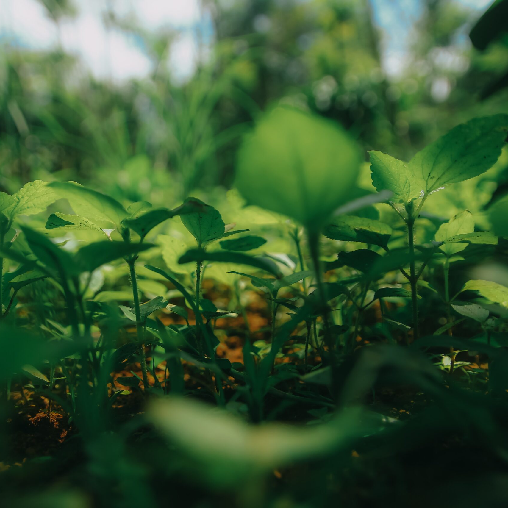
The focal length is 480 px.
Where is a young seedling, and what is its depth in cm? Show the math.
Pixel: (437, 175)
Opposite edges: (414, 338), (481, 117)
Size in the image = sqrt((481 - 414)**2 + (338 - 117)**2) = 231 px
Real size ~ 8.6 cm
Distance = focal length * real size / size in the image = 480 * 8.6 / 231 = 17.9 cm
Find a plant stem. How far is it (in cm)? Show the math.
Pixel: (139, 320)
Opposite edges: (131, 257), (146, 390)
Size in the image = sqrt((146 - 131)**2 + (390 - 257)**2) = 134 px
Real size ~ 5.3 cm
Distance = focal length * real size / size in the image = 480 * 5.3 / 134 = 19.0 cm
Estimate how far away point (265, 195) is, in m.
0.125
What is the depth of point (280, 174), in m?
0.122
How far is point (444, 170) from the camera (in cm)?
17.8
